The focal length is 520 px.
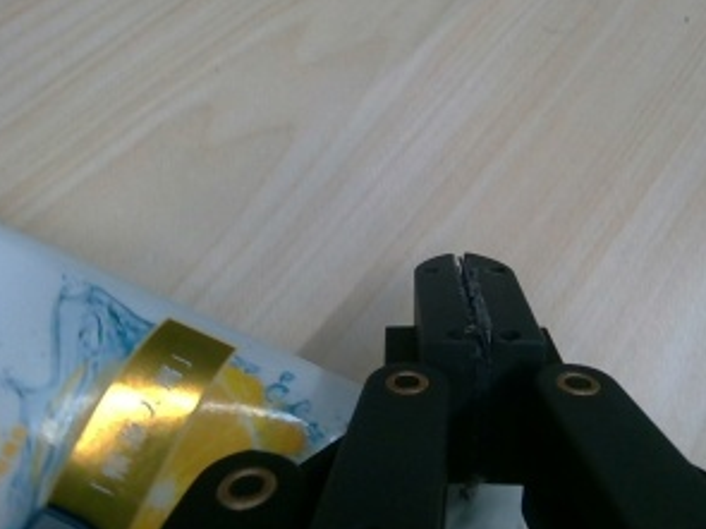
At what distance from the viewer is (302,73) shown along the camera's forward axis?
153 millimetres

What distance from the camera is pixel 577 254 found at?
0.437 feet

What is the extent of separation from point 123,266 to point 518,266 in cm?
9.8

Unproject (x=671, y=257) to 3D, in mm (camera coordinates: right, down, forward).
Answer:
(87, -2, 133)

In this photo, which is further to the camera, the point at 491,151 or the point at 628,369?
the point at 491,151

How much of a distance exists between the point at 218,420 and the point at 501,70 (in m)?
0.125

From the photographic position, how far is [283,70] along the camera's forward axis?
0.153 metres

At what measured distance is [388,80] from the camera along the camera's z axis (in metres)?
0.152

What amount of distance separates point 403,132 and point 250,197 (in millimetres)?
46

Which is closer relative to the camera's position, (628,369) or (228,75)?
(628,369)

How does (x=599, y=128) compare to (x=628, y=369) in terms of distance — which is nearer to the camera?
(x=628, y=369)

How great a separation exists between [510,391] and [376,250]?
2.55 inches

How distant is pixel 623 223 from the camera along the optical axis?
0.447 ft

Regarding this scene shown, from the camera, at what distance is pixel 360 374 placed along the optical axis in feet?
0.403

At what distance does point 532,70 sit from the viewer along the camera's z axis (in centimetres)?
15.4

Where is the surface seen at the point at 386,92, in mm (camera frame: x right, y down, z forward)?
(10, -50, 151)

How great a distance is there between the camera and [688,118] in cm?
14.9
